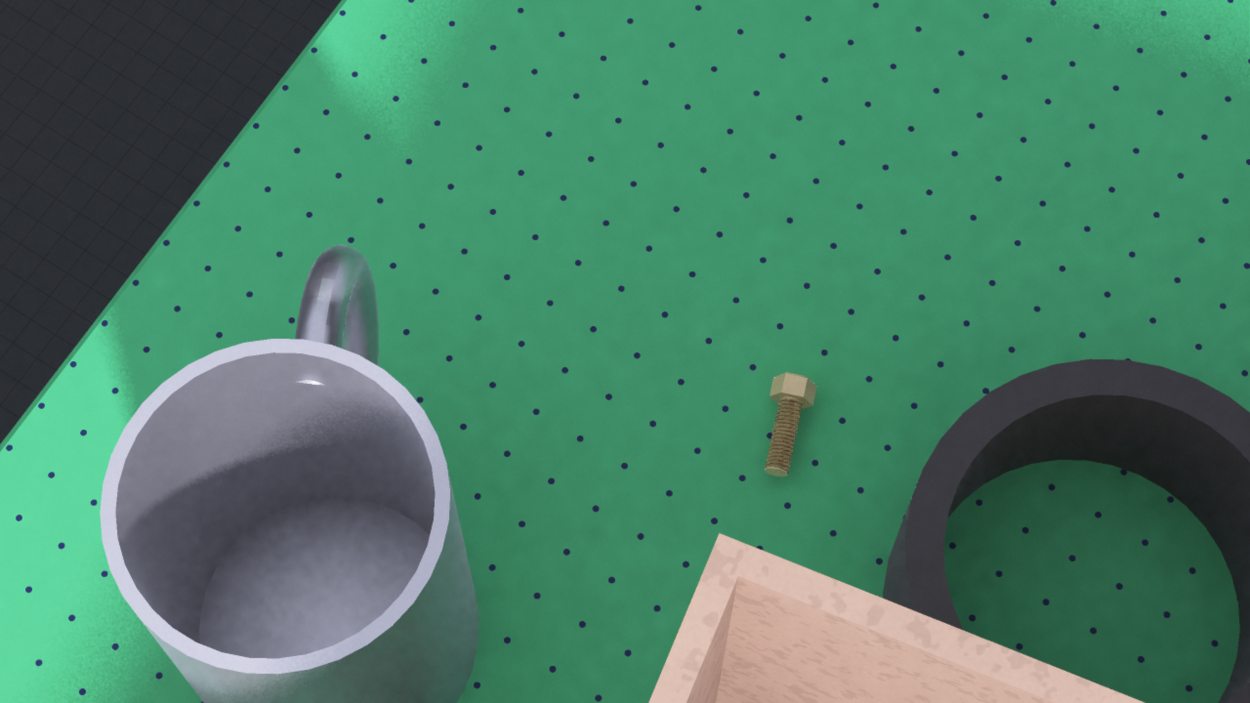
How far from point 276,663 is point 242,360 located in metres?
0.063

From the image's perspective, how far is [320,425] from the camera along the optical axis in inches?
20.87

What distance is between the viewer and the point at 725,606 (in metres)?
0.351

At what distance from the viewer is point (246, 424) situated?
20.53 inches

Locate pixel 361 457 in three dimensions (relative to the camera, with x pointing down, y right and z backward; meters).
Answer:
(0.024, -0.059, -0.547)

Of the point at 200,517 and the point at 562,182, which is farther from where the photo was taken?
the point at 562,182

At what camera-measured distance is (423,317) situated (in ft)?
1.975

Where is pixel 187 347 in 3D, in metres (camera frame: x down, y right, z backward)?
(-0.001, -0.108, -0.599)

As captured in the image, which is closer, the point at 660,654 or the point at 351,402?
the point at 351,402

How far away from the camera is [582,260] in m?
0.607

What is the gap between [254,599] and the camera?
573 millimetres

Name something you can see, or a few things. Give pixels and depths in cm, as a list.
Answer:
- mug [295, 517]: 58.0 cm

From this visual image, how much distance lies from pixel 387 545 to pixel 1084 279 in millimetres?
185

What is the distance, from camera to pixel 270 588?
57.4 cm

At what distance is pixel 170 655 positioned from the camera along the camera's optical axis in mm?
490

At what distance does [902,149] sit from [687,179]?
0.181ft

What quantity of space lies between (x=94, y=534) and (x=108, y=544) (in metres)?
0.112

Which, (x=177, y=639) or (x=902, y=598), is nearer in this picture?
(x=177, y=639)
